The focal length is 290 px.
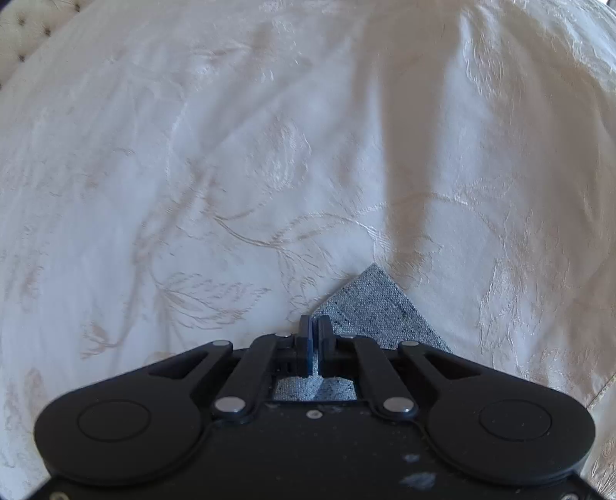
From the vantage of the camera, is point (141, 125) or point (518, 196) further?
point (141, 125)

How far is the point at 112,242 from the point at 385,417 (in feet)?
0.85

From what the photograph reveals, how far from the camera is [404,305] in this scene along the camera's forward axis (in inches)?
6.86

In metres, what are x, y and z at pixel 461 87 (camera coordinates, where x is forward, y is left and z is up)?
(0.168, -0.109, 0.124)

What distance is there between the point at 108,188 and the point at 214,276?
171mm

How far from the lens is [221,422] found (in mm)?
50

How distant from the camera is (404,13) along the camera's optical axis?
201mm

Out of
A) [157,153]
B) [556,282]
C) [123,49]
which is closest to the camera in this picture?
[556,282]

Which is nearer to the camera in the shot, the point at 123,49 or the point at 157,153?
the point at 157,153

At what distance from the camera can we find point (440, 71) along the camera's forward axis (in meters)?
0.17

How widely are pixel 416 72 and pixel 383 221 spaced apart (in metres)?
0.13

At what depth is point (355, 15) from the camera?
25.1cm

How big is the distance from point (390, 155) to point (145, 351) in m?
0.24

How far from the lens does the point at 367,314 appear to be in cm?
17.4

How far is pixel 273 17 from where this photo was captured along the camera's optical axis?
29.6 cm

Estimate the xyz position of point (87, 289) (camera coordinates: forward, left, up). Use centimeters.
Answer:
(20.0, 20.9, -3.4)

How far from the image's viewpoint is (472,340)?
16.3cm

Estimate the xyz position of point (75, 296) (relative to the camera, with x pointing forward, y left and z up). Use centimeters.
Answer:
(19.9, 22.9, -4.2)

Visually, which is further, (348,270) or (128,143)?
(128,143)

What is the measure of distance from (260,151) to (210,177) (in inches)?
1.83

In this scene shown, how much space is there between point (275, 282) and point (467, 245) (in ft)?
0.43

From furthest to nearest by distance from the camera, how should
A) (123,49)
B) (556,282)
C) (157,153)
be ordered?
(123,49) → (157,153) → (556,282)

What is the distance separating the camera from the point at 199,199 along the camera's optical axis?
21.6cm
